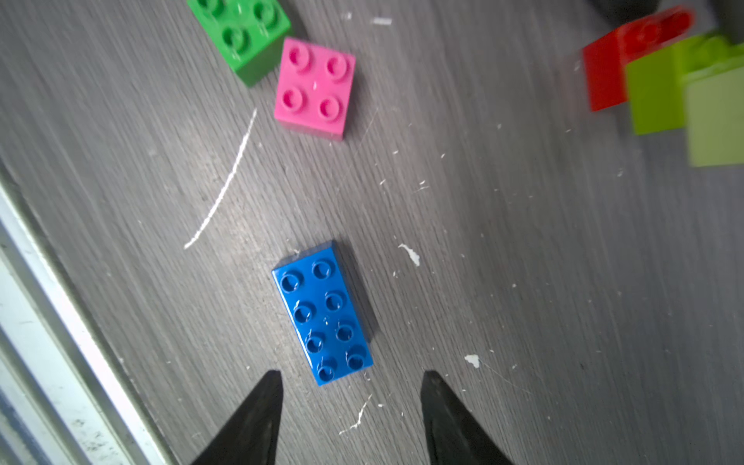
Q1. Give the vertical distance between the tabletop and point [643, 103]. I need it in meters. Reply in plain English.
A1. Its height is 0.022 m.

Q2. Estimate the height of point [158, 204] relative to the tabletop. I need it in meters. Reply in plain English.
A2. Its height is 0.000 m.

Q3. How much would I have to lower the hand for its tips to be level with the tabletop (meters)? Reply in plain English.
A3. I'd estimate 0.056 m.

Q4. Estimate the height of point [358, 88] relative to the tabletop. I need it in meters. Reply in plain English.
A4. It's 0.000 m up.

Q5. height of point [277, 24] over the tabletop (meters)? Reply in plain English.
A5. It's 0.019 m up.

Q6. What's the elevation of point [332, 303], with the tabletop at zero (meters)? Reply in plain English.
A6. It's 0.019 m up.

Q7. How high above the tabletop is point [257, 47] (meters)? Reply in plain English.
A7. It's 0.019 m up.

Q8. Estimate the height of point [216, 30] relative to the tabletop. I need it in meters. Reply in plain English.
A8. It's 0.019 m up.

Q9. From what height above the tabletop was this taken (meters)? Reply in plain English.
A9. It's 0.142 m up.

